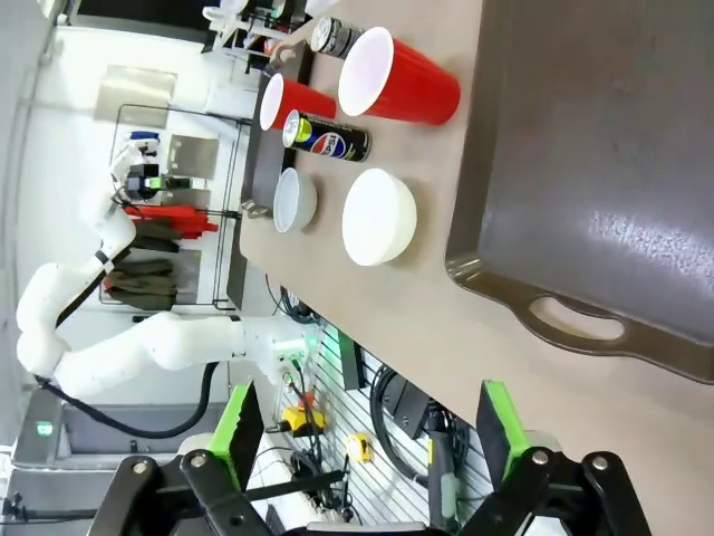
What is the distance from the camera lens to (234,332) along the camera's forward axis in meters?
0.92

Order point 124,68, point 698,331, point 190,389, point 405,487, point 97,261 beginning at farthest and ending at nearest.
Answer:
point 190,389
point 124,68
point 97,261
point 405,487
point 698,331

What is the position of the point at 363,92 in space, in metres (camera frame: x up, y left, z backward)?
(0.194, -0.001, -0.397)

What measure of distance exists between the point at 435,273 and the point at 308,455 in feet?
2.23

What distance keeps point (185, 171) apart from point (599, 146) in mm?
4093

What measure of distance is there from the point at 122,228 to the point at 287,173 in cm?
54.5

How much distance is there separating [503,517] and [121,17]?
4.67 m

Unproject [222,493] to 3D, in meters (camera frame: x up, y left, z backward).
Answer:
(-0.048, 0.031, -0.078)

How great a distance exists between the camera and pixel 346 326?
58.9 cm

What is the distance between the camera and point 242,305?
4.43 meters

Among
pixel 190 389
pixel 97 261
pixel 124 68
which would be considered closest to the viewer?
pixel 97 261

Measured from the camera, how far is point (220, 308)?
4.57 metres

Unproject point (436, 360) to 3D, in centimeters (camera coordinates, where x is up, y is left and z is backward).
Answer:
(-9.0, -8.0, -42.5)

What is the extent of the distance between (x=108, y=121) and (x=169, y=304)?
7.117 ft

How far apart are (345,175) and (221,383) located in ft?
15.02

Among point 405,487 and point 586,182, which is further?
point 405,487

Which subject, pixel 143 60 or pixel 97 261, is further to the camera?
pixel 143 60

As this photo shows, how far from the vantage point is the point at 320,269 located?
667 mm

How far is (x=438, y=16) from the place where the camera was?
1.423ft

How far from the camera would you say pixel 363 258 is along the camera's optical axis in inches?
18.40

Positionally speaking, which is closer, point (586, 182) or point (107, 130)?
point (586, 182)

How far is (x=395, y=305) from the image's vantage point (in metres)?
0.49

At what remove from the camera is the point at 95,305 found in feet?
12.63
